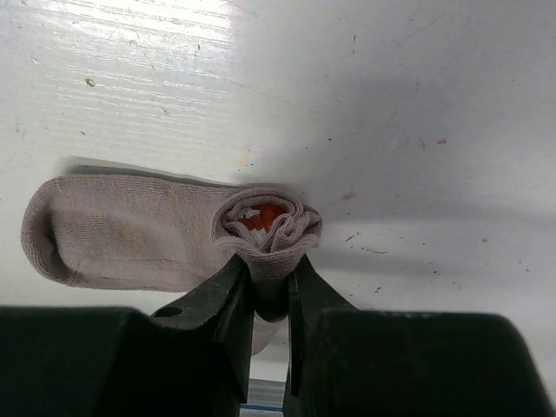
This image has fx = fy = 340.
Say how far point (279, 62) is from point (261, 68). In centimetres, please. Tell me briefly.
The segment joining point (279, 62) and point (261, 68) has a length of 0.6 centimetres.
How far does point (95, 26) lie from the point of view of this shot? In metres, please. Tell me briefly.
Measured from the camera, point (95, 26) is 0.100 metres away.
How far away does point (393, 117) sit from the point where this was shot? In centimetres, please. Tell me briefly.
Point (393, 117) appears at a camera distance of 11.7 centimetres.
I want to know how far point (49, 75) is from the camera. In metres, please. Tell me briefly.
Point (49, 75) lies at roughly 0.111 metres from the camera.
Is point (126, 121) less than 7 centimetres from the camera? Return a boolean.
false
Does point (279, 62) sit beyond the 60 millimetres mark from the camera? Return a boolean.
true
